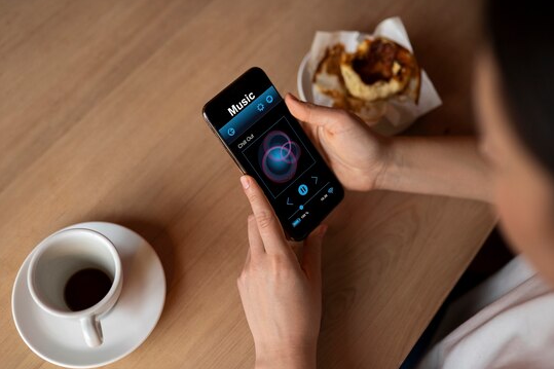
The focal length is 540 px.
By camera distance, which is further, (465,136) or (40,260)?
(465,136)

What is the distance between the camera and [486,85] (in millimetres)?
361

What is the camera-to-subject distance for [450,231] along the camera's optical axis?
65cm

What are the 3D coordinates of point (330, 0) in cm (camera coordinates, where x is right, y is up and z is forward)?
(8, 26, 77)

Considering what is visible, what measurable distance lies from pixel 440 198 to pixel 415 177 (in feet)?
0.16

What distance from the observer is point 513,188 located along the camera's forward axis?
37cm

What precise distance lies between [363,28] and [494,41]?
449 millimetres

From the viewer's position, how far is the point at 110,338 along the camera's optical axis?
55cm

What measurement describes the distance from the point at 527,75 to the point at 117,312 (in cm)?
45

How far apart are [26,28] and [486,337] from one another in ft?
2.24

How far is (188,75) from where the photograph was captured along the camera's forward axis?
70cm

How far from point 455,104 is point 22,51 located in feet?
1.89

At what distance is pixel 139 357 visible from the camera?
565 mm

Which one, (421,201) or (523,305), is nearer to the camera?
(523,305)

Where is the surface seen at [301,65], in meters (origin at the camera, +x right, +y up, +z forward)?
(0.03, 0.15, 0.69)

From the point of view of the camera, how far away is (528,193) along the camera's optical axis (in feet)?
1.17

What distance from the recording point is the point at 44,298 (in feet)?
1.64

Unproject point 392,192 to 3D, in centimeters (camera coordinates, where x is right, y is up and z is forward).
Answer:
(14, -1, 67)

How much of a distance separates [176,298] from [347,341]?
196 millimetres

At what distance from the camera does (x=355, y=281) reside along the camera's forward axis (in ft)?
2.04
